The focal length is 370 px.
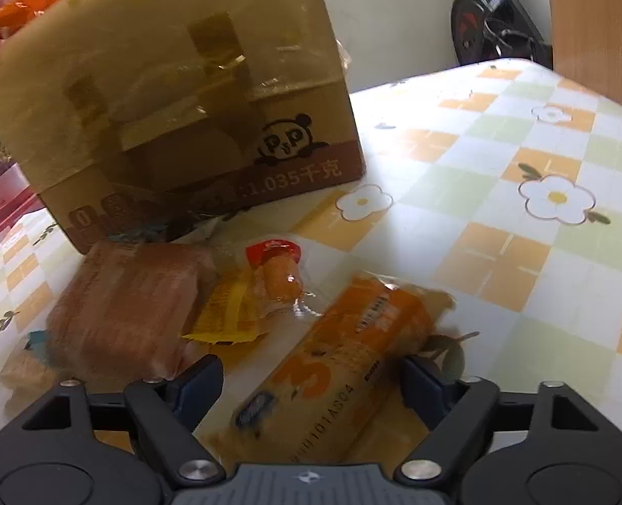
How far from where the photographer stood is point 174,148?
0.252m

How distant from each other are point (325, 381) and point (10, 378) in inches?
9.19

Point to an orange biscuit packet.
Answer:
(341,367)

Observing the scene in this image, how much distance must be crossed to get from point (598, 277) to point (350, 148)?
0.191 meters

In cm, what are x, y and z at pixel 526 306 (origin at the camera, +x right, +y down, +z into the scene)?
(10.8, 2.6, 16.6)

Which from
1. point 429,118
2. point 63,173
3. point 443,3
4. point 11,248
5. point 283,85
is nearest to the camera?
point 283,85

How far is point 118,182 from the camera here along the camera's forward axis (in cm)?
27.6

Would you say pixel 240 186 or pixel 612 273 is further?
pixel 240 186

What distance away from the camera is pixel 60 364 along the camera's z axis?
17.5cm

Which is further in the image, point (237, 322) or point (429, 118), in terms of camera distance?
point (429, 118)

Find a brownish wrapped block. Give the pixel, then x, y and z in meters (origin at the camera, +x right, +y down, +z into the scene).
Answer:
[128,306], at (-0.098, 0.029, 0.185)

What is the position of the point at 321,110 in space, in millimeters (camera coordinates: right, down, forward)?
(8, -99, 251)

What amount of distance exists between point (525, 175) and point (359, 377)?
21.0 centimetres

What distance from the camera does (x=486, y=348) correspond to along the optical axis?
15.7cm

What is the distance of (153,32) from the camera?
0.656 feet

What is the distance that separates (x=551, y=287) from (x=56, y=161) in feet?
1.203

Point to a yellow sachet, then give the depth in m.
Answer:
[225, 312], 0.203 m

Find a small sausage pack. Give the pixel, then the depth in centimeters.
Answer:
(279, 271), 21.0 centimeters

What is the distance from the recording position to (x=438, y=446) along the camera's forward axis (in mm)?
61

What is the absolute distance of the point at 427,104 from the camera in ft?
1.212

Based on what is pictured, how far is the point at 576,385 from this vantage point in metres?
0.126
